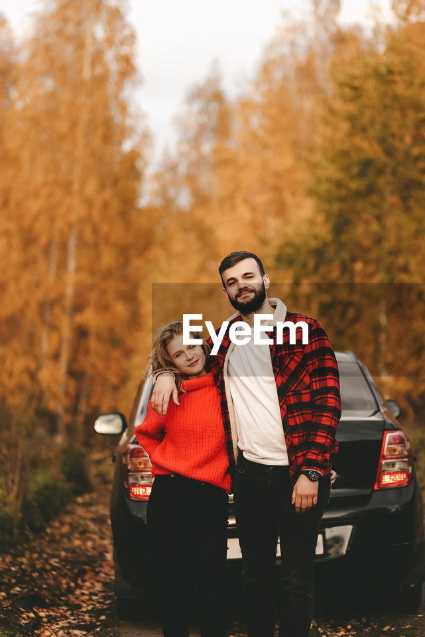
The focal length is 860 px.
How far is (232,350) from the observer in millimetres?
4056

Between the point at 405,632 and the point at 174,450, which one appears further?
the point at 405,632

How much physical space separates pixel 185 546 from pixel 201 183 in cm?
3733

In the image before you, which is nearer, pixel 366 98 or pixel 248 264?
pixel 248 264

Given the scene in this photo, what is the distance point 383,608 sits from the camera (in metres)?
5.85

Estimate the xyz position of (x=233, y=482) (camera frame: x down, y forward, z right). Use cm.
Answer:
(77, 401, 10)

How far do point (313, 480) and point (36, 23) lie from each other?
25.6 m

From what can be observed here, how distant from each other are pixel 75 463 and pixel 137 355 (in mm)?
15800

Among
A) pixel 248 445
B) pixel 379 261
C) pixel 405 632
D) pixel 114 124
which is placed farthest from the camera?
pixel 114 124

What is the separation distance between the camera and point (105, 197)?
2627 cm

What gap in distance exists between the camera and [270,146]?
27.1m

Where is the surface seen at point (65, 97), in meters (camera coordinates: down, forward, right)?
(-6.69, 26.38, -4.44)

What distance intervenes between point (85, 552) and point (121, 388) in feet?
68.9

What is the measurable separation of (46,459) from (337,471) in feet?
24.7

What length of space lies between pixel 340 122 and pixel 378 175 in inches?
69.7

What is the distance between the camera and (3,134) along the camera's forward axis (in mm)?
28466

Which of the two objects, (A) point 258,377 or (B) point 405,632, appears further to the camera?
(B) point 405,632

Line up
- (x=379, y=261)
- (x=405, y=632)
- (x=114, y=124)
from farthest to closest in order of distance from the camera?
(x=114, y=124), (x=379, y=261), (x=405, y=632)

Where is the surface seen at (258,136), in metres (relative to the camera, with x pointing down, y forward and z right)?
(-5.73, 27.15, 1.46)

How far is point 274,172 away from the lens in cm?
2713

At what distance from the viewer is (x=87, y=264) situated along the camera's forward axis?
2675 centimetres

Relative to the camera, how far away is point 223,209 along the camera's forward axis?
2961 centimetres

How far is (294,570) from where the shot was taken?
12.7ft
